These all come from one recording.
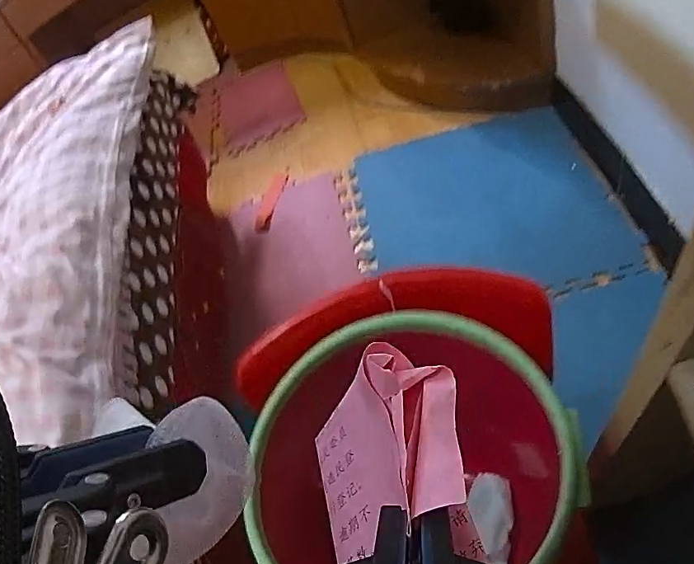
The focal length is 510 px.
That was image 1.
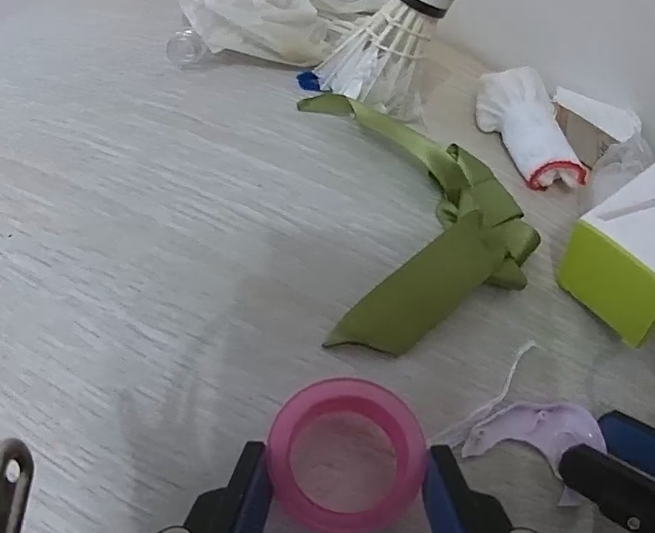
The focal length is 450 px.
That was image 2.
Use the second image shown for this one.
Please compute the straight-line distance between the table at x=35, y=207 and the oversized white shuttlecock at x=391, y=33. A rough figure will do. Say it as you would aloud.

One hundred seventy-three millimetres.

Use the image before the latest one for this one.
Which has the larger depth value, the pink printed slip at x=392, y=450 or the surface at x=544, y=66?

The surface at x=544, y=66.

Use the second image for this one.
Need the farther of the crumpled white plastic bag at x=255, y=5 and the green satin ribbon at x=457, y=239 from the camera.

The crumpled white plastic bag.

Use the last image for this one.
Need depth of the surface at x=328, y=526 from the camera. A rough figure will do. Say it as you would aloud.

One hundred four millimetres.

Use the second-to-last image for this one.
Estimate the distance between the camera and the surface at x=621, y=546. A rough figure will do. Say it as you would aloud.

Six hundred nine millimetres.

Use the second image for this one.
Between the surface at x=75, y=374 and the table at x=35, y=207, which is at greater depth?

The table at x=35, y=207.

